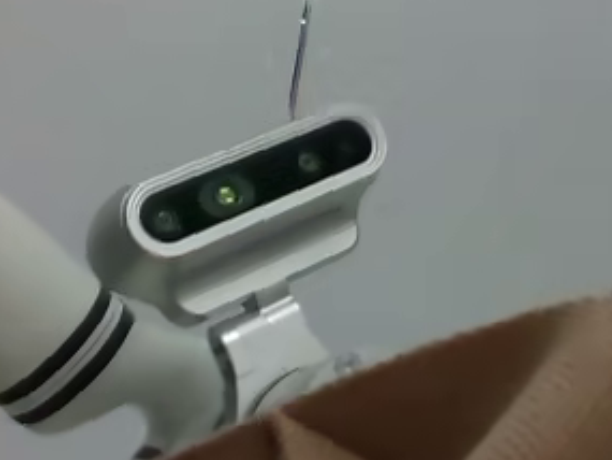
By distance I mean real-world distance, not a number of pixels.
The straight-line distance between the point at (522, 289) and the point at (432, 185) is 9.6 cm.
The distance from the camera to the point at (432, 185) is 86.4 cm.
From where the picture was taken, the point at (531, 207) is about 87.6 cm away.
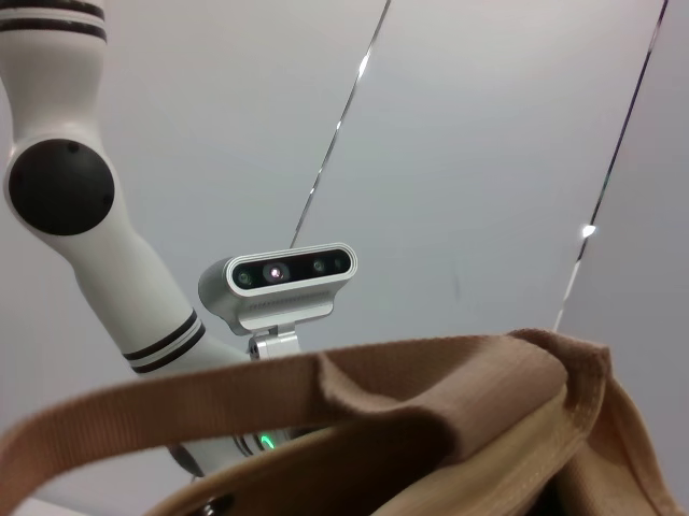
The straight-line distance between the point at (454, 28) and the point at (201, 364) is 65.4 cm.
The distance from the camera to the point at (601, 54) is 96.8 cm.
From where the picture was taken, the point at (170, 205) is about 80.2 cm away.
